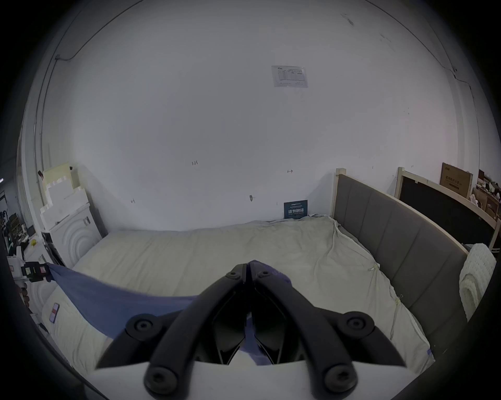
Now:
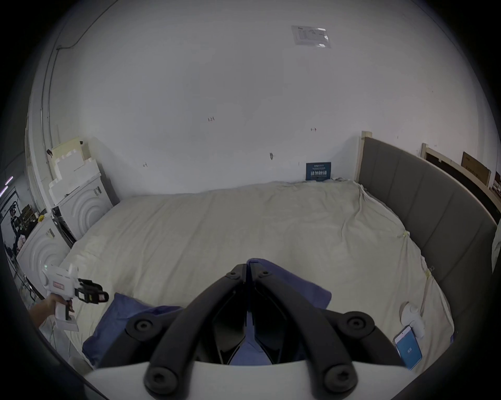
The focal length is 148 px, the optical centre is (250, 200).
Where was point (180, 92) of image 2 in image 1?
[166, 135]
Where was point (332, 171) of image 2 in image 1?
[309, 208]
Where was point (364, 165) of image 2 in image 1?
[339, 202]
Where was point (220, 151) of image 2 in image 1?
[204, 194]
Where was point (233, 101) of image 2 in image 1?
[215, 147]
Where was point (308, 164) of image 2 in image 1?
[285, 203]
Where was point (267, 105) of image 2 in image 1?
[247, 151]
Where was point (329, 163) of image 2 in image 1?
[305, 201]
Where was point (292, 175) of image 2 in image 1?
[270, 214]
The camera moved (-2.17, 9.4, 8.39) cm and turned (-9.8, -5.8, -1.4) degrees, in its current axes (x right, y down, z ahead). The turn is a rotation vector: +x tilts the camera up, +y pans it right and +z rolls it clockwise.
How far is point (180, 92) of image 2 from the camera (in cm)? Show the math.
Same point in image 1: (166, 135)
Lens distortion: too large to triangulate
Depth ~ 70.8 cm
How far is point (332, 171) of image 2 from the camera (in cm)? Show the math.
Same point in image 1: (309, 208)
Lens distortion: too large to triangulate
Depth ~ 90.6 cm
